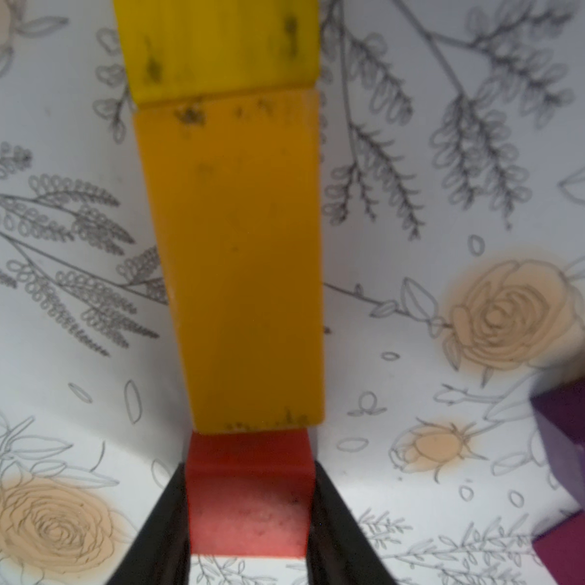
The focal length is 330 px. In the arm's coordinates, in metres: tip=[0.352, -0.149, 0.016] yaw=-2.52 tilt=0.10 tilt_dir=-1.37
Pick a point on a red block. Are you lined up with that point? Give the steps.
Red block: pixel (247, 507)
Where the gripper would land: (244, 477)
Error right in the image ≈ 0.000 m
Error up in the image ≈ 0.007 m, ignoring height (the point only appears below the landing spot because of the viewpoint)
Image right, in the arm's axes = (cos(yaw), sin(yaw)) = (cos(-2.52), sin(-2.52)) = (-0.813, -0.582)
Image up, in the arm's axes = (-sin(yaw), cos(yaw)) = (0.582, -0.813)
Move = error right × image right + error up × image up = 0.000 × (-0.813, -0.582) + 0.007 × (0.582, -0.813) = (0.004, -0.006) m
Goal = tip + move = (0.352, -0.149) + (0.004, -0.006) = (0.356, -0.155) m
Distance to move = √(0.004² + (-0.006)²) = 0.007 m
Lined up (within 0.02 m)? 0.007 < 0.02, so yes
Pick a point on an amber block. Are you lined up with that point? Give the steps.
Amber block: pixel (243, 264)
Where the gripper would land: (244, 477)
Error right in the image ≈ -0.001 m
Error up in the image ≈ 0.064 m
Image right, in the arm's axes = (cos(yaw), sin(yaw)) = (cos(-2.52), sin(-2.52)) = (-0.813, -0.582)
Image up, in the arm's axes = (-sin(yaw), cos(yaw)) = (0.582, -0.813)
Move = error right × image right + error up × image up = -0.001 × (-0.813, -0.582) + 0.064 × (0.582, -0.813) = (0.038, -0.051) m
Goal = tip + move = (0.352, -0.149) + (0.038, -0.051) = (0.390, -0.200) m
Distance to move = √(0.038² + (-0.051)²) = 0.064 m
Lined up (within 0.02 m)? 0.064 ≥ 0.02, so no
